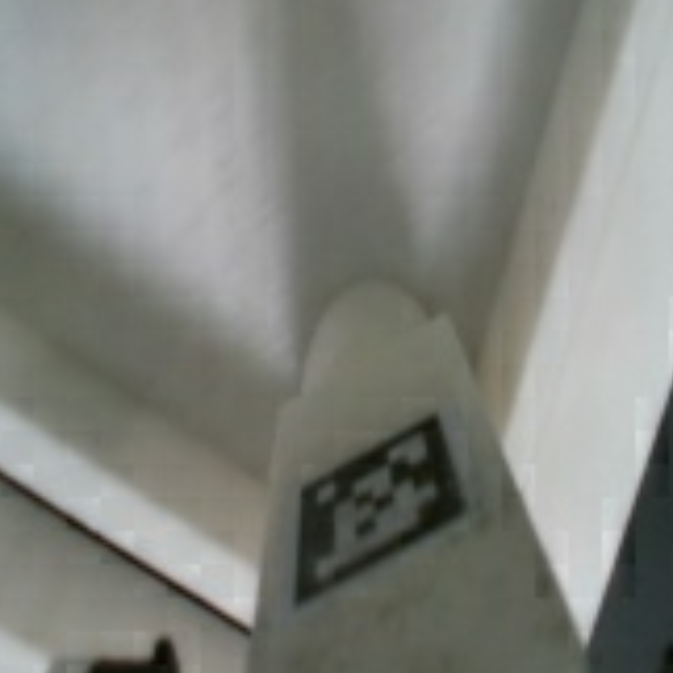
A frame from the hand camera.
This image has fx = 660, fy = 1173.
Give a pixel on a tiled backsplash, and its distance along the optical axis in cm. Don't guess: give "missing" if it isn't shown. missing
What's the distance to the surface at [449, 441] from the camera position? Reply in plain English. That's 8.6 centimetres.
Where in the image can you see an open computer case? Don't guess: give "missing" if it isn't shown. missing
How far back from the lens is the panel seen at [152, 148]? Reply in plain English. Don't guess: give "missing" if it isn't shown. Around 13.4 centimetres.
